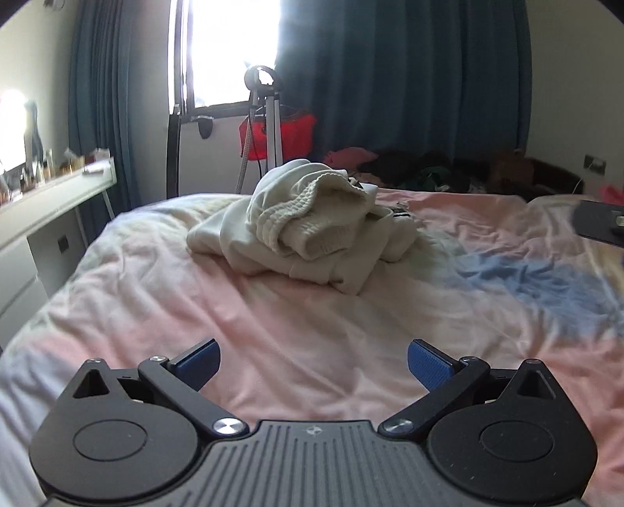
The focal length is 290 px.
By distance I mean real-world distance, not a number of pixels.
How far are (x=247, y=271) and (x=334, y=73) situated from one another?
147.4 cm

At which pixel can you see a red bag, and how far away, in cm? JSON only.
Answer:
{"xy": [297, 137], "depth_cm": 121.8}

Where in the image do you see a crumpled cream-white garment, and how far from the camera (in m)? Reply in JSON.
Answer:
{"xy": [312, 226], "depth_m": 0.364}

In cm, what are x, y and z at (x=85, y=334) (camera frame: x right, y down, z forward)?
(-27.0, 7.2, 25.9)

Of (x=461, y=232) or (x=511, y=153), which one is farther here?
(x=511, y=153)

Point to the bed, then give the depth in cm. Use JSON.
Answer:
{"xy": [273, 332], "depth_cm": 29.5}

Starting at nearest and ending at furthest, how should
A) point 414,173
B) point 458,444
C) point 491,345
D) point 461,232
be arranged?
point 458,444 < point 491,345 < point 461,232 < point 414,173

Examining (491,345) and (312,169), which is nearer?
(491,345)

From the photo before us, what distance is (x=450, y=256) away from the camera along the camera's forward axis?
18.24 inches

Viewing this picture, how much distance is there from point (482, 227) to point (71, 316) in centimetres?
76.0

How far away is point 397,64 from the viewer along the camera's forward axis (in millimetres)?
1335

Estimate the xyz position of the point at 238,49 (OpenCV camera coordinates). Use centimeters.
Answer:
(-47.8, -138.1, 136.1)

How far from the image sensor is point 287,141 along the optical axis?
1220 millimetres

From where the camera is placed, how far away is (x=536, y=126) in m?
1.455

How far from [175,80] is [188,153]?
52.5 cm

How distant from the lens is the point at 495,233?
55.8 cm

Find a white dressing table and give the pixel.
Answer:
[43, 211]

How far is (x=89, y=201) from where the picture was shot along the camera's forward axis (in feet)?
4.637

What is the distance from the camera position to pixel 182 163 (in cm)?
157.5

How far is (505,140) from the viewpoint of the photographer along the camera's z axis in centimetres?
159.6

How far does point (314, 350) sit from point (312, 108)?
60.16 inches
